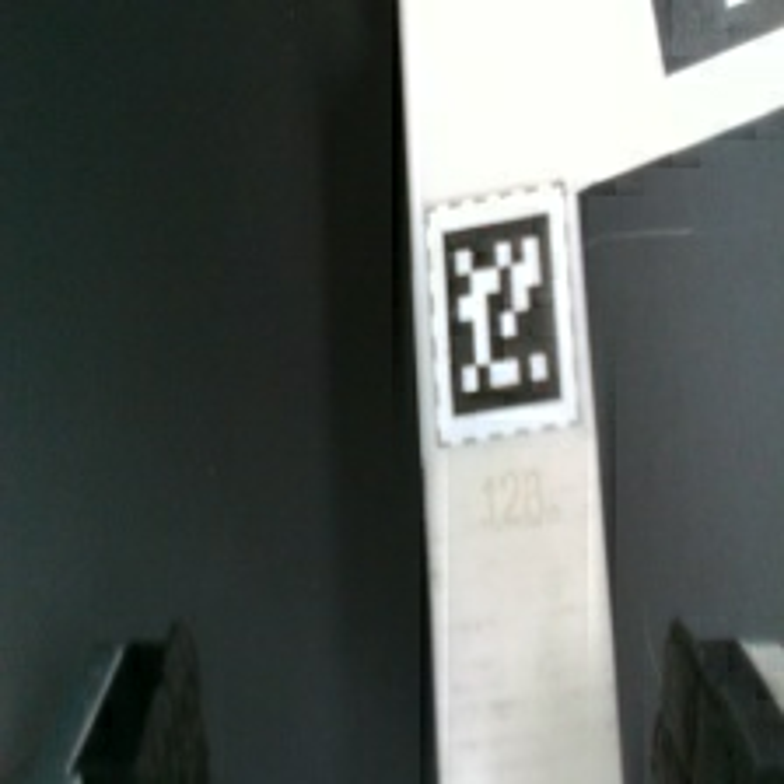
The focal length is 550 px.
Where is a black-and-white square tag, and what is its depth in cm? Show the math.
Pixel: (498, 267)
Opposite edges: (431, 318), (568, 311)
Span in the image = √((568 - 431)² + (318 - 311)²) = 137 px
True span ≈ 2.5 cm
Distance = focal length · true span / span in the image = 550 · 2.5 / 137 = 10.0 cm
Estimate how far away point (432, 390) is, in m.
0.102
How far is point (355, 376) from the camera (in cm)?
13.3
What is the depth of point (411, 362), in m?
0.133
